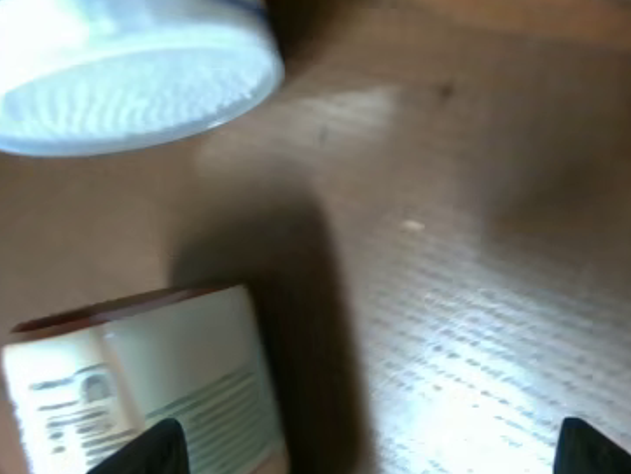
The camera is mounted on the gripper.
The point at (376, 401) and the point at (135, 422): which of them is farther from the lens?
point at (376, 401)
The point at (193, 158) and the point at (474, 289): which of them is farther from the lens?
point at (193, 158)
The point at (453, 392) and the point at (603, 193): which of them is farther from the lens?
point at (453, 392)
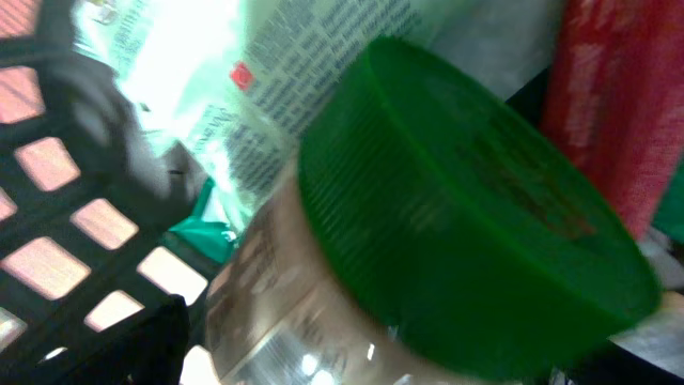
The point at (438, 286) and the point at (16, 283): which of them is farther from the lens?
point at (16, 283)
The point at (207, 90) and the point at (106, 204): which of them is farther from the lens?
point at (106, 204)
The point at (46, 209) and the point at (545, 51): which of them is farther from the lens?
point at (46, 209)
